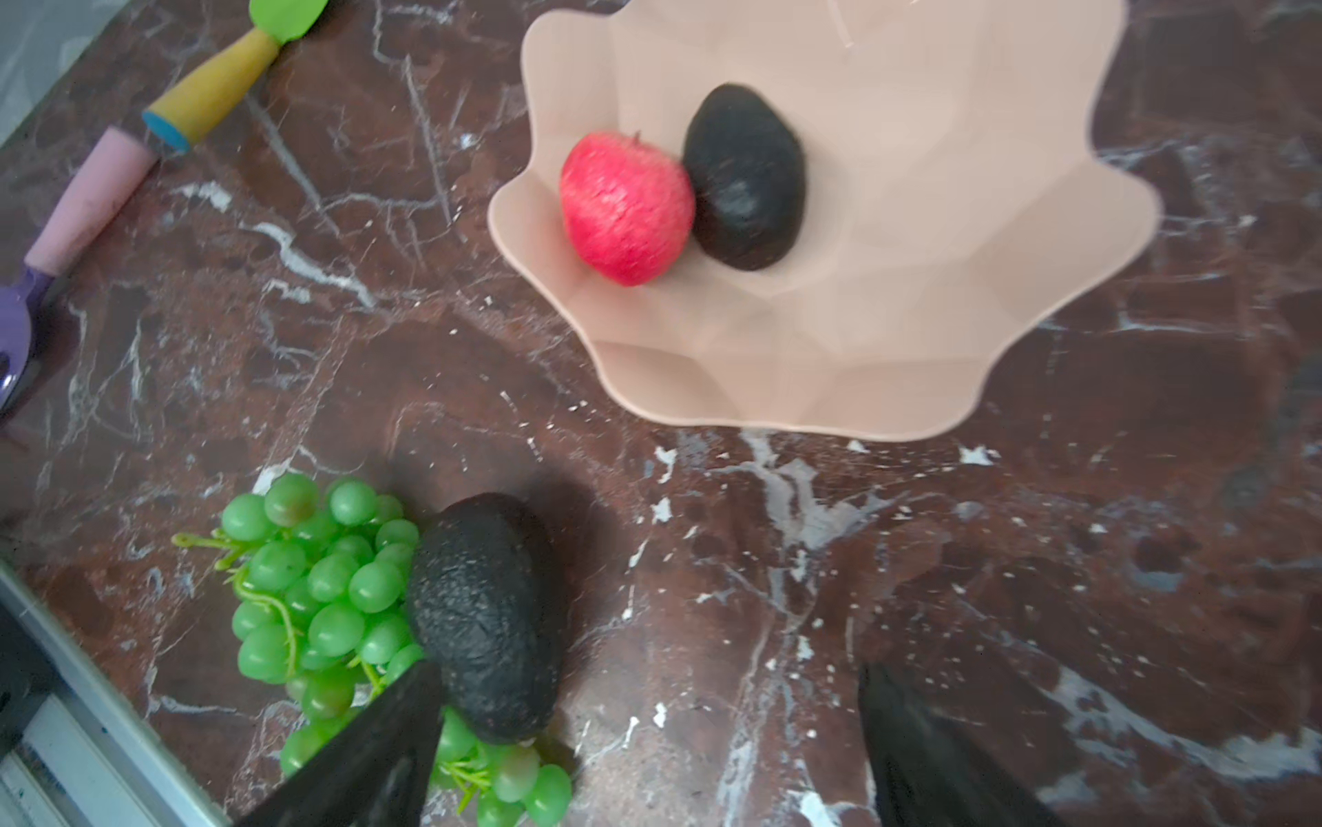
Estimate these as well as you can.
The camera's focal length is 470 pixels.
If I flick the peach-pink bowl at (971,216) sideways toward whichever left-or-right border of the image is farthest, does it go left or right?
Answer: Left.
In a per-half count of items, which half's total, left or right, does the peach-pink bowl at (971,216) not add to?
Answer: Left.
